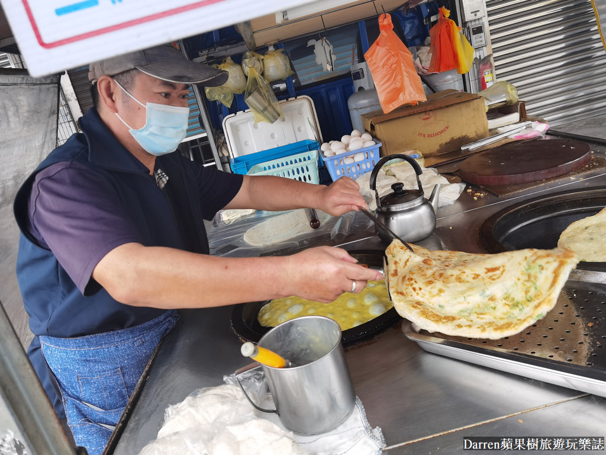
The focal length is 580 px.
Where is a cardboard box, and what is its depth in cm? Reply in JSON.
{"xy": [431, 124], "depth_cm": 190.5}
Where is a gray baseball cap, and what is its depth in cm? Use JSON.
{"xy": [160, 67], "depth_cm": 108.2}
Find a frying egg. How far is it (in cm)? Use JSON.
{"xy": [334, 310], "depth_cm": 114.0}
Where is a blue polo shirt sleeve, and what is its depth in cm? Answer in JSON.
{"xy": [78, 218], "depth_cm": 95.5}
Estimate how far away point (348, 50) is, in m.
2.438
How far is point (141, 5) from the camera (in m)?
0.582
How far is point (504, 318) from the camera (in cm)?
88.7
